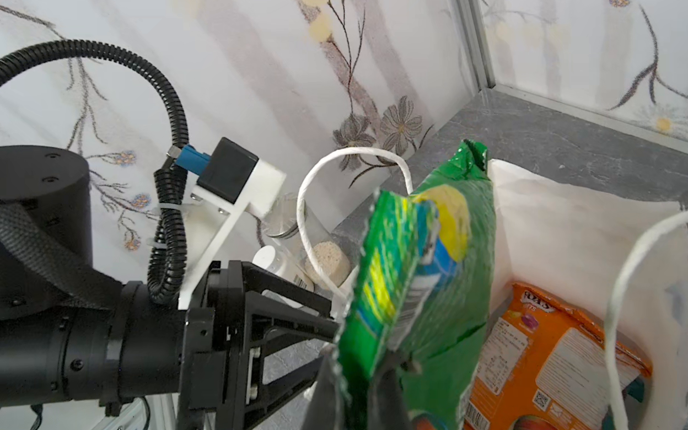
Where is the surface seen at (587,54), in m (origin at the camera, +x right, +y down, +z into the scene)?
(0.372, -0.231, 0.534)

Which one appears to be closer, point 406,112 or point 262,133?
point 262,133

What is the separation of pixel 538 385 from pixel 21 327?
378 millimetres

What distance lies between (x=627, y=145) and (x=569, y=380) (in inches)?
14.07

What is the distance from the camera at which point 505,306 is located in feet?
1.381

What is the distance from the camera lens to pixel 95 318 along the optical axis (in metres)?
0.215

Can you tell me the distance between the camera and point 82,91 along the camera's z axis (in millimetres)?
437

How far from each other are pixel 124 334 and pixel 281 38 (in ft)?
1.415

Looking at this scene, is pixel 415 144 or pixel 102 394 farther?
pixel 415 144

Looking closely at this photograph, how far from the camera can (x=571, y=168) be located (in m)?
0.536

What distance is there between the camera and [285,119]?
1.915 ft

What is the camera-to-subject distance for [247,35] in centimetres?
49.7

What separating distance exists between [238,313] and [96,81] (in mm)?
378

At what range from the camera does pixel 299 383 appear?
9.42 inches

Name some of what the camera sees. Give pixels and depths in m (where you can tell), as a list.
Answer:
- small jar (320, 249)
- orange packet (552, 387): 0.343 m

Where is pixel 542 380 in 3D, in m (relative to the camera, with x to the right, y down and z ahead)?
(0.177, 0.134, 0.350)

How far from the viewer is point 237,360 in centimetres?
21.3

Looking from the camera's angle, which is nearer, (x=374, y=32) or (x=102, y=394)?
(x=102, y=394)
